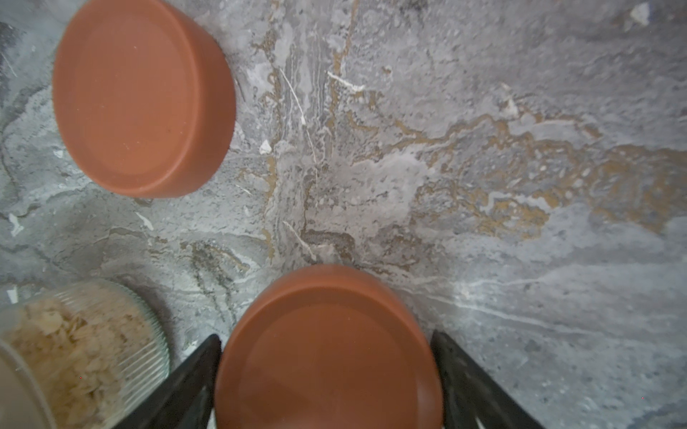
### What's the distance to the terracotta lid from the camera position?
A: 0.080 meters B: 0.133 meters
A

